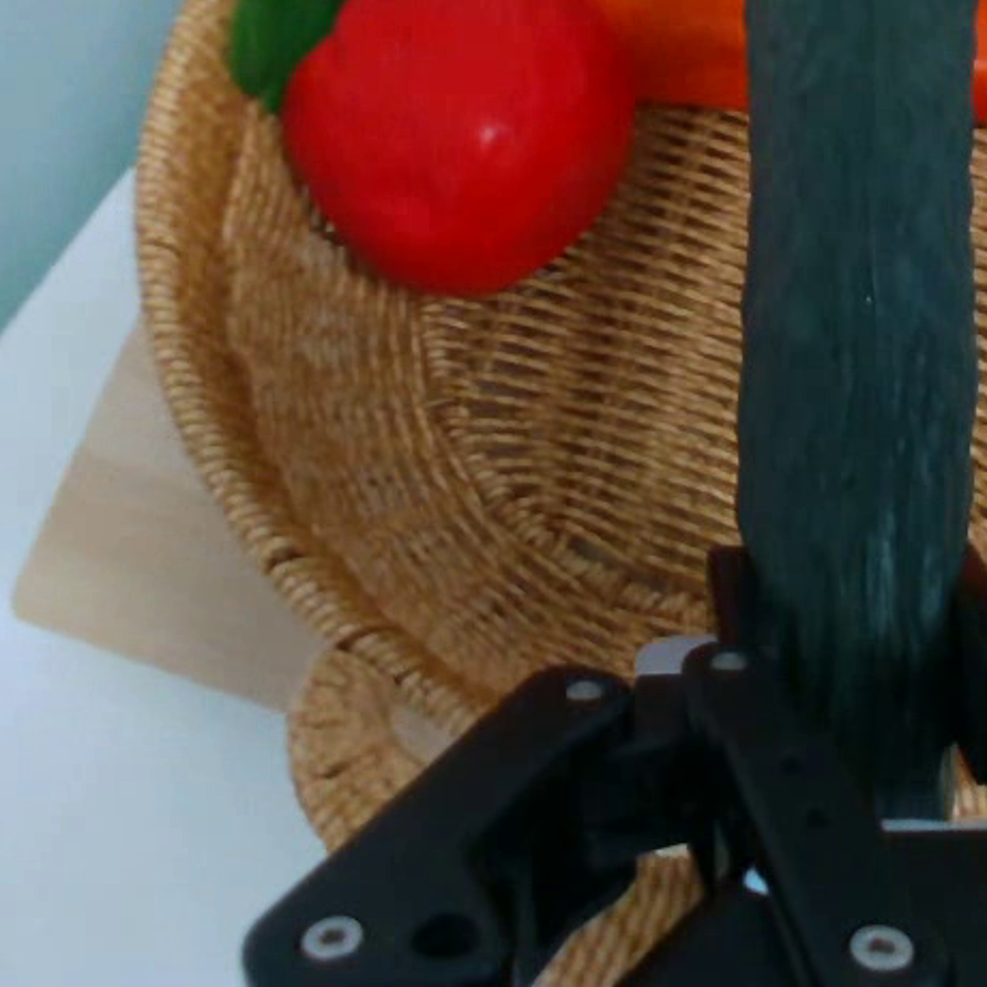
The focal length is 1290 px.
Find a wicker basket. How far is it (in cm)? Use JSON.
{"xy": [483, 496], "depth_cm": 31.8}
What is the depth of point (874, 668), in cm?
16.7
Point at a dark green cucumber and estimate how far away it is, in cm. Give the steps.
Pixel: (861, 346)
Opposite edges: (743, 359), (977, 360)
Apparent size = √((977 - 743)² + (360 - 359)²) = 234 px
Physical size ≈ 3.0 cm
Depth = focal length × physical size / apparent size = 1290 × 3.0 / 234 = 16.5 cm
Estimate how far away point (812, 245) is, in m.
0.165
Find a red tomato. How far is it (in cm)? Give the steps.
Pixel: (462, 114)
Opposite edges: (335, 228), (592, 3)
Apparent size = √((592 - 335)² + (228 - 3)²) = 342 px
Physical size ≈ 8.1 cm
Depth = focal length × physical size / apparent size = 1290 × 8.1 / 342 = 30.6 cm
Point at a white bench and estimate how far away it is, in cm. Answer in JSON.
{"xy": [80, 816], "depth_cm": 30.8}
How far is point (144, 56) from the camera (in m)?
0.377
